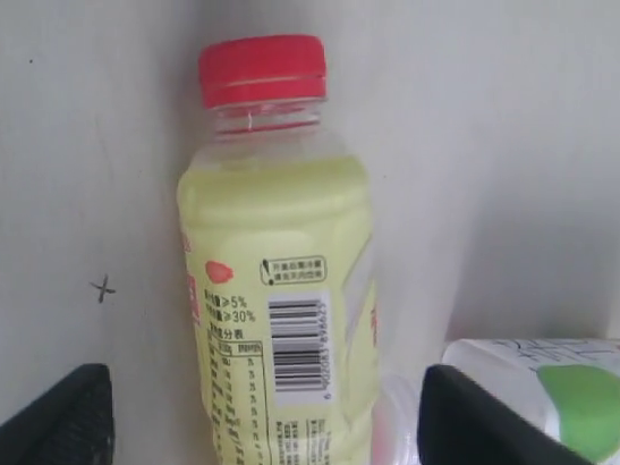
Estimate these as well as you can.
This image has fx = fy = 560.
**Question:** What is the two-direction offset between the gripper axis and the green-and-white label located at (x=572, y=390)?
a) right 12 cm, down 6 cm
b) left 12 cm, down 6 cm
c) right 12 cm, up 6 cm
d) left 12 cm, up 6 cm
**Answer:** a) right 12 cm, down 6 cm

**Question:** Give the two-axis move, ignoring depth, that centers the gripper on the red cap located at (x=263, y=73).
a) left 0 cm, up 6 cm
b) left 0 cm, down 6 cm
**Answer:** a) left 0 cm, up 6 cm

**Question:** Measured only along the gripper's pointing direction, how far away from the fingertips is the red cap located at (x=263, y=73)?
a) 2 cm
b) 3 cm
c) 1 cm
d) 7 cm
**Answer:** d) 7 cm

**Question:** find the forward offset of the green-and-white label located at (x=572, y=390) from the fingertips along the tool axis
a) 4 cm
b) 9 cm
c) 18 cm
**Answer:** b) 9 cm

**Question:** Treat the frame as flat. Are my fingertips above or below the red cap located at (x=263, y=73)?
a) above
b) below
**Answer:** b) below

